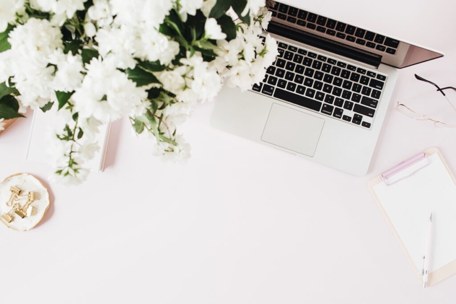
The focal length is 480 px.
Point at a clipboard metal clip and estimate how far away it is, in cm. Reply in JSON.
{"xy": [402, 167], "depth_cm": 93.5}
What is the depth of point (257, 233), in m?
0.950
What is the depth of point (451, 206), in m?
0.931
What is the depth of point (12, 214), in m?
0.921
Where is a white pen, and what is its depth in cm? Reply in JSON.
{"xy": [426, 253], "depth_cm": 93.1}
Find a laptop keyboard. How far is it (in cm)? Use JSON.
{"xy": [323, 84], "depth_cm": 89.8}
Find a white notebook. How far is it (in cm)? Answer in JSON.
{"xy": [51, 123], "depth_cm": 89.7}
